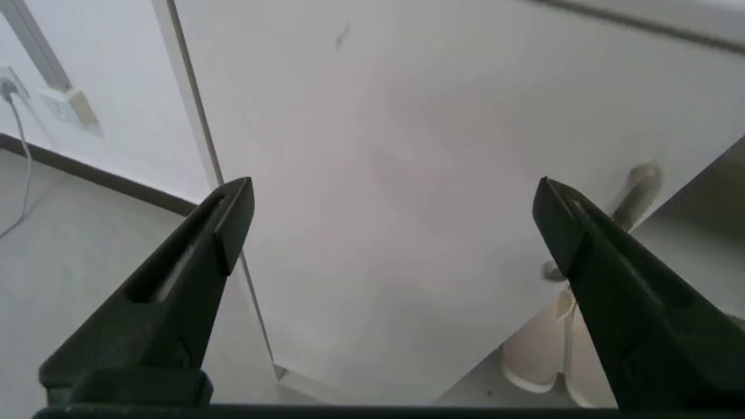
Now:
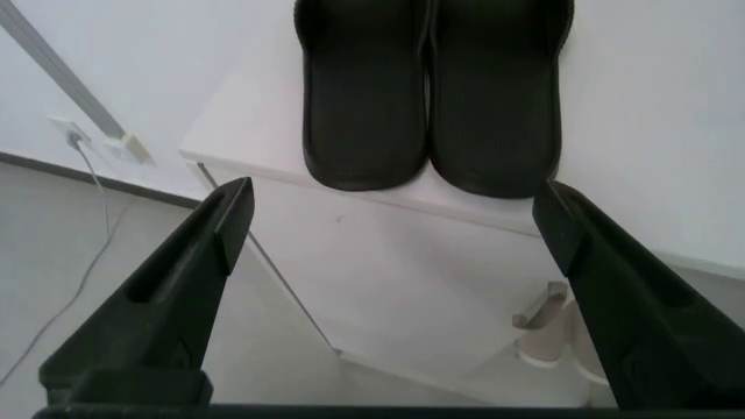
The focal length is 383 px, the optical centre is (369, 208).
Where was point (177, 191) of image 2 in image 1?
[121, 171]
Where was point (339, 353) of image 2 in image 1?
[281, 375]
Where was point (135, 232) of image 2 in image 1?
[59, 213]
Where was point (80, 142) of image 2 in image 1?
[14, 94]
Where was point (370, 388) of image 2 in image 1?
out of view
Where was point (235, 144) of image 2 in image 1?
out of view
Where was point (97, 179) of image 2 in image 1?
[27, 147]
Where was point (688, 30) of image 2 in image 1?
out of view
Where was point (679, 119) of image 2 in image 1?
out of view
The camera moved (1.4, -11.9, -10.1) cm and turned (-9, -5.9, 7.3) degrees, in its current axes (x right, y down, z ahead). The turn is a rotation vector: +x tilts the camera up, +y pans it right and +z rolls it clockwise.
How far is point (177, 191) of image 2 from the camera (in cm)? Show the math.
Same point in image 1: (121, 171)
Lens distortion: small
Corrected for the turn = (121, 171) rotated by (9, 5.9, -7.3) degrees = (163, 142)
Parallax in y = 142 - 191 = -49 px
Pixels from centre = 142 - 208 = -66 px
Depth = (focal length * move down - pixels from centre * move ahead) / parallax = (383 * (-11.9) - (-66) * (-10.1)) / (-49) = (-4557.7 - 666.6) / (-49) = -5224.3 / (-49) = 106.6 cm
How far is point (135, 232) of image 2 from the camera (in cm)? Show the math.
Same point in image 1: (59, 213)
Lens distortion: small
Corrected for the turn = (59, 213) rotated by (9, 5.9, -7.3) degrees = (118, 189)
Parallax in y = 189 - 232 = -43 px
Pixels from centre = 189 - 208 = -19 px
Depth = (focal length * move down - pixels from centre * move ahead) / parallax = (383 * (-11.9) - (-19) * (-10.1)) / (-43) = (-4557.7 - 191.9) / (-43) = -4749.6 / (-43) = 110.5 cm
